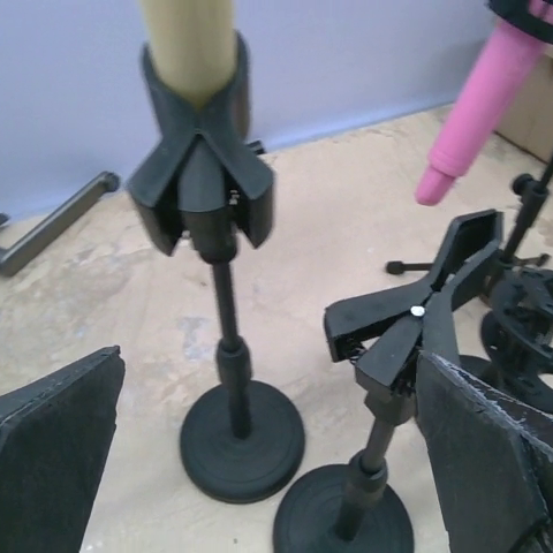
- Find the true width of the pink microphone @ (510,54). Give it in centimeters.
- 3.1 cm.
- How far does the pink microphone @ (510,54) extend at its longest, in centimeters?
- 12.9 cm.
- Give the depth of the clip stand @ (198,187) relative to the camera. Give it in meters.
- 0.178 m.
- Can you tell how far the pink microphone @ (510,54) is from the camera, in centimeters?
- 30.2 cm.
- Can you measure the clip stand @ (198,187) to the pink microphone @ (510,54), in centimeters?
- 23.3 cm.
